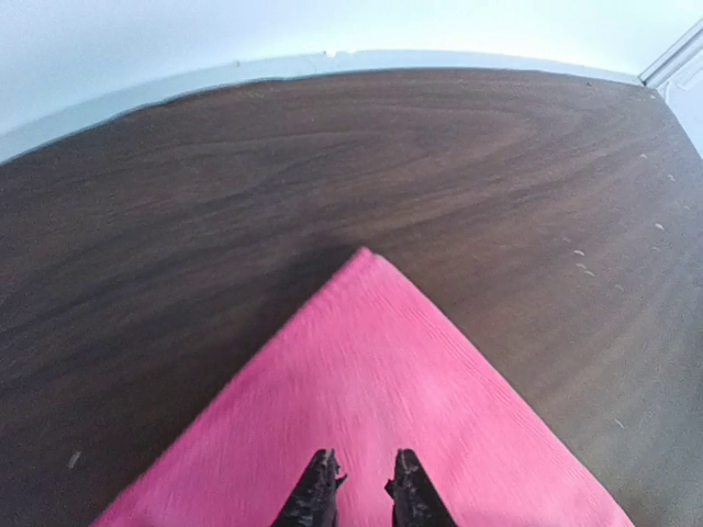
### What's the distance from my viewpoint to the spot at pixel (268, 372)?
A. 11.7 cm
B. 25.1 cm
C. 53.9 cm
A. 11.7 cm

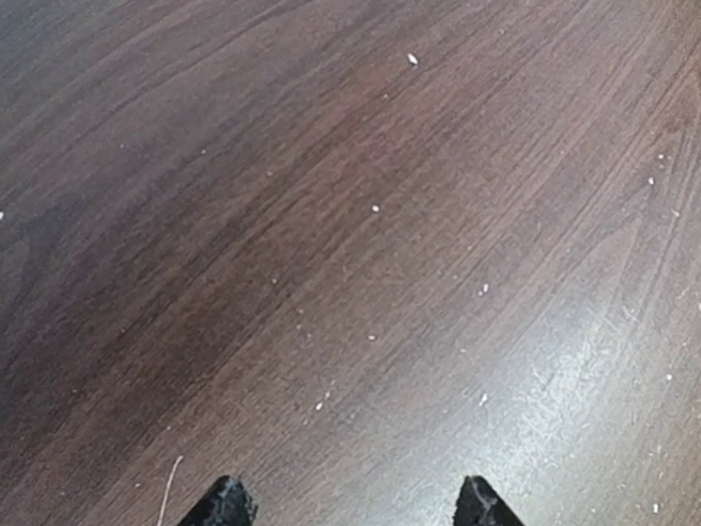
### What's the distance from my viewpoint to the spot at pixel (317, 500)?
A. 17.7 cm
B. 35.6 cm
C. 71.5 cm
A. 17.7 cm

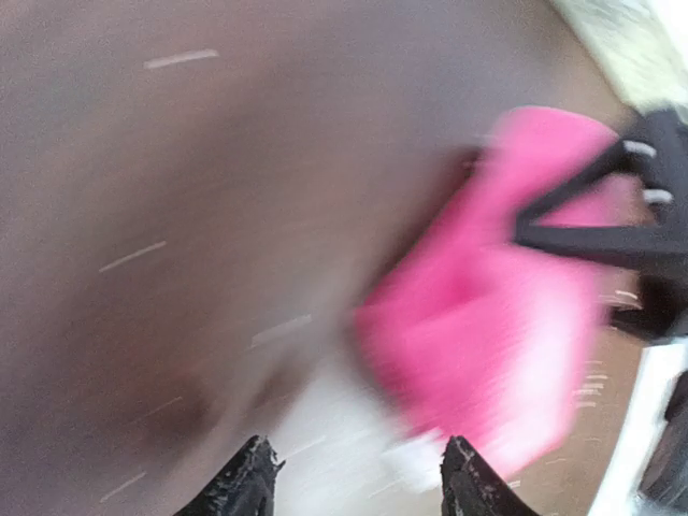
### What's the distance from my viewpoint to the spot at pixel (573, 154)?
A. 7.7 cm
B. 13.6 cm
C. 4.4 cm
B. 13.6 cm

